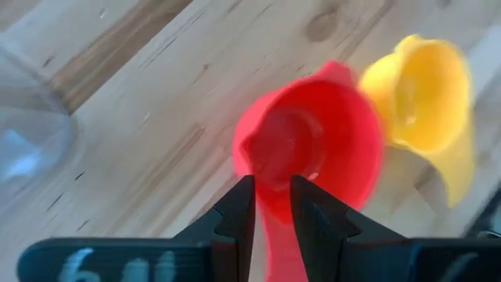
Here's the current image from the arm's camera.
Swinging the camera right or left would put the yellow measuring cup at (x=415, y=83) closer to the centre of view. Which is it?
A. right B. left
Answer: A
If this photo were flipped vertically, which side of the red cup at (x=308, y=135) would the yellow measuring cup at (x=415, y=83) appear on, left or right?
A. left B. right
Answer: B
